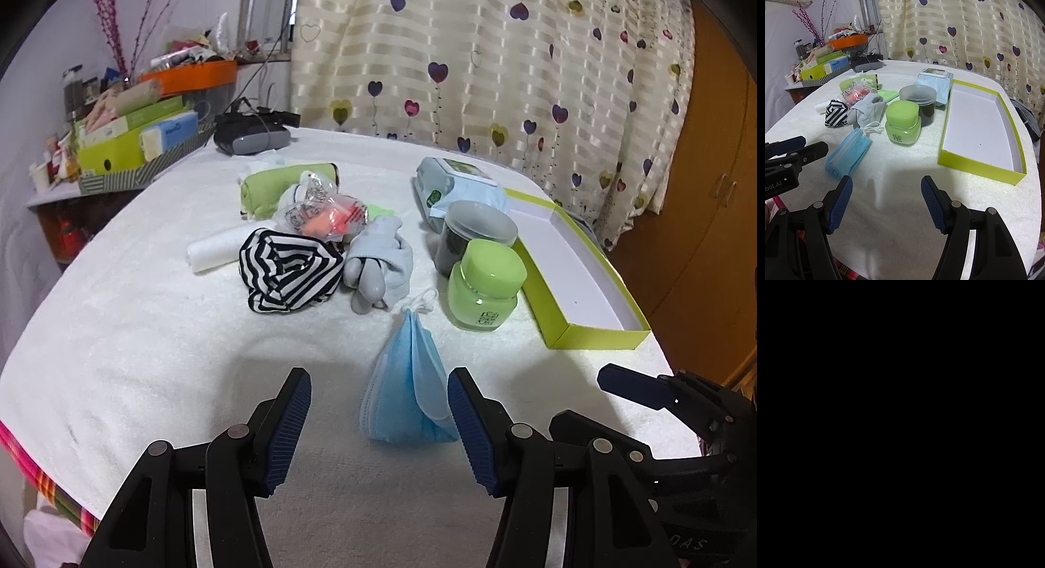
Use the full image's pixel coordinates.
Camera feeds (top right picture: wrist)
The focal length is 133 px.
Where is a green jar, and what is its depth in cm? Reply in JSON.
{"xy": [903, 125], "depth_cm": 18.3}
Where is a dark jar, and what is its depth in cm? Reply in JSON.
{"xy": [921, 103], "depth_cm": 20.2}
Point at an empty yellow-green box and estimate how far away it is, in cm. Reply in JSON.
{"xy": [979, 166], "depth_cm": 14.3}
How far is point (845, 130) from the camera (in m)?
0.268
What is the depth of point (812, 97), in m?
0.437
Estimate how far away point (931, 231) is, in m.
0.124
